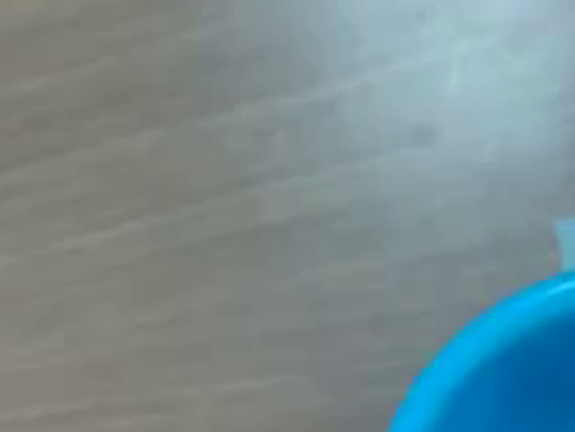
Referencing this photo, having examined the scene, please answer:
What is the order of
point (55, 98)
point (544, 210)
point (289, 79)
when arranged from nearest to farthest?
point (544, 210) < point (289, 79) < point (55, 98)

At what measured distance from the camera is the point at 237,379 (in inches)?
12.43

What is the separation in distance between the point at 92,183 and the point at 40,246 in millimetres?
22

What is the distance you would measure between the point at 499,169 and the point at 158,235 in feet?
0.290

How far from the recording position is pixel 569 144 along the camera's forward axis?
289 mm

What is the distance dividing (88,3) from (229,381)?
10.4cm

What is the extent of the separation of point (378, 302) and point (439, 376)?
3.03 inches

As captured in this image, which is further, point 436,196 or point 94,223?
point 94,223

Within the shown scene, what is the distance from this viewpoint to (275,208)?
1.026ft

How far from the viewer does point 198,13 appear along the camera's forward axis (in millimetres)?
319

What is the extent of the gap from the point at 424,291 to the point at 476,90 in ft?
0.162

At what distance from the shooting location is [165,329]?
322 mm

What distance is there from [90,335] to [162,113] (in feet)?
0.197

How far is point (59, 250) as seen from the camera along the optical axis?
1.090 feet

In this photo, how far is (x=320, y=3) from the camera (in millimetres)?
309

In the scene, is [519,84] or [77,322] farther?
[77,322]

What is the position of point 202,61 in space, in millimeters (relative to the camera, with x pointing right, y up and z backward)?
(-21, 39, -319)

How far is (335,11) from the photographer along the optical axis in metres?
0.308

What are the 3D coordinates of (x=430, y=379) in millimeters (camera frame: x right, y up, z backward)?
(26, -29, -229)

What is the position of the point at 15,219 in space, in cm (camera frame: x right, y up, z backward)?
(-7.1, -0.1, -33.7)

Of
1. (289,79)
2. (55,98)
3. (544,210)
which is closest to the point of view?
(544,210)

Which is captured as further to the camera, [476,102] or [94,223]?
[94,223]

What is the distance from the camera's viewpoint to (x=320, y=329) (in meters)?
0.309
